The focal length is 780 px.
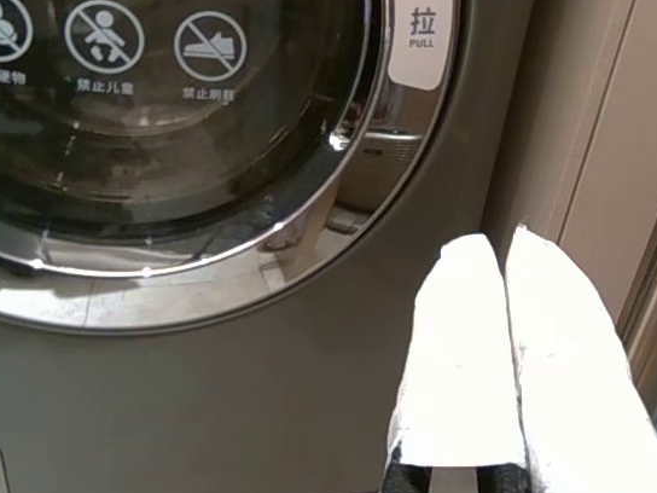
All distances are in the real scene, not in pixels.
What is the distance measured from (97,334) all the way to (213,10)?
296 mm

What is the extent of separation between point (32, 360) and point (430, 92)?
1.382 feet

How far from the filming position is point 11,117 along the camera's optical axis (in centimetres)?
61.3

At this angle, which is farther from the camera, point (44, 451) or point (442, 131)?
point (44, 451)

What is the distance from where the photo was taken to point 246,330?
2.439ft

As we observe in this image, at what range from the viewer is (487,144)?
696 millimetres

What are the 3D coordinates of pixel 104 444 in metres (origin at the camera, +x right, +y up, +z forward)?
(-0.217, -0.195, 0.786)

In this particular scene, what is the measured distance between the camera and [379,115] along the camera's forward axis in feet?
2.118

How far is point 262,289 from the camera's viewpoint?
2.317 ft

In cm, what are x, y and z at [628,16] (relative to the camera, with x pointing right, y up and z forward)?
(24.4, 18.8, 61.6)

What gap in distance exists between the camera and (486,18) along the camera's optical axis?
2.062ft

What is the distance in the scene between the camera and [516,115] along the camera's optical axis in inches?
28.90

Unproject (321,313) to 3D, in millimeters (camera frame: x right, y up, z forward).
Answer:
(-6, -65, 749)

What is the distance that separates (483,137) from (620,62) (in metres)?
0.133

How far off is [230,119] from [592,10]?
311mm

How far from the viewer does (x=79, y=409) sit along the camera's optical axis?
2.492 feet

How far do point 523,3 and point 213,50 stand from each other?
9.92 inches

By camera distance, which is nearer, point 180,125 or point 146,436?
point 180,125

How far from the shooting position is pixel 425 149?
2.205 feet

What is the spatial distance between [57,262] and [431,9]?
1.179 ft

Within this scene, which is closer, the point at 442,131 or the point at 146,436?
the point at 442,131
